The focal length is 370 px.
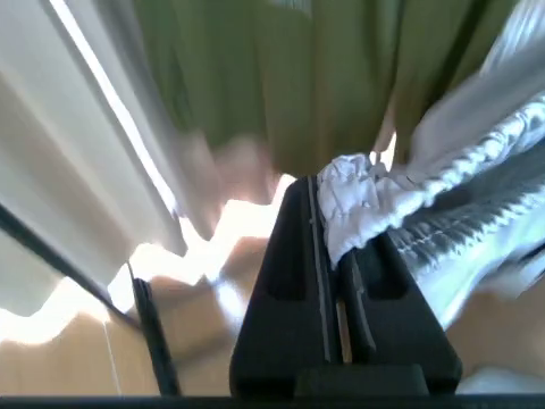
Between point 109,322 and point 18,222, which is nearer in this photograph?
point 18,222

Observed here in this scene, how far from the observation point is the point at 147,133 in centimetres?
62.1

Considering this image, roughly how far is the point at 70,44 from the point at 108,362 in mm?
696

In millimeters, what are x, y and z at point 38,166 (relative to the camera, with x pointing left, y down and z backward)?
(387, -63, -635)

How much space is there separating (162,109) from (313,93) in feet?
0.919

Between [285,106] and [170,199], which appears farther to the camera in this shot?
[170,199]

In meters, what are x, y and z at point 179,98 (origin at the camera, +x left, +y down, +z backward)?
(0.141, -0.163, -0.578)

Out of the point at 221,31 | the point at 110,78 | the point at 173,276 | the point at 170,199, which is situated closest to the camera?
the point at 221,31

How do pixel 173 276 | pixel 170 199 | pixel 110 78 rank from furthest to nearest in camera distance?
pixel 173 276 > pixel 170 199 > pixel 110 78

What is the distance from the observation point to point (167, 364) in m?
0.832

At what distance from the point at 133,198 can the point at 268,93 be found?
0.399 meters

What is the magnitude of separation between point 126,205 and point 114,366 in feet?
1.264

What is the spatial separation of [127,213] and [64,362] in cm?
40.1

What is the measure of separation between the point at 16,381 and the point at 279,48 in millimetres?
938

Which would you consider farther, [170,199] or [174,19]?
[170,199]

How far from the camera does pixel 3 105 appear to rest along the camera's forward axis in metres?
0.547

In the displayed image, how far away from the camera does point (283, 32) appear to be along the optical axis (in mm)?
391

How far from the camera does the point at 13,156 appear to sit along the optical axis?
1.956ft

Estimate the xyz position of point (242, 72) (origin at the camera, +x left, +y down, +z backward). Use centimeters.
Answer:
(3.8, -16.8, -47.7)

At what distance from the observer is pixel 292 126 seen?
1.626 feet

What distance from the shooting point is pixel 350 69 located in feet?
1.271

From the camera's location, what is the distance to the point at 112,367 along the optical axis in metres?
0.864

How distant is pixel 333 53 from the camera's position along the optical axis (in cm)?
37.6
